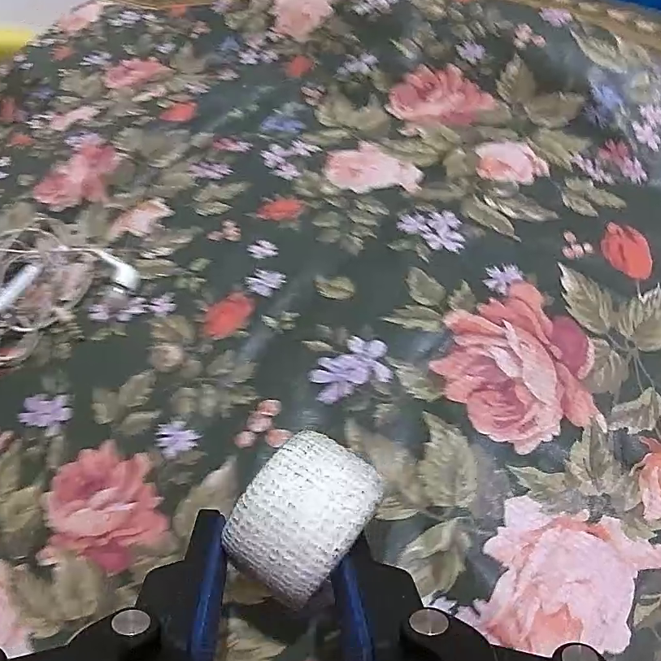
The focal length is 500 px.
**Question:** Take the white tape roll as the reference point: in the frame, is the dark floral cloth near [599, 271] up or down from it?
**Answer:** up

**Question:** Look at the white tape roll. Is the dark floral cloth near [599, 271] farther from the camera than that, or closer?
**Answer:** farther

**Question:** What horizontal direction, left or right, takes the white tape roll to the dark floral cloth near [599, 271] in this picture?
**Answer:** right

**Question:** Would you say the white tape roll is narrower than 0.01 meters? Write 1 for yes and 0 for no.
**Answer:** 0

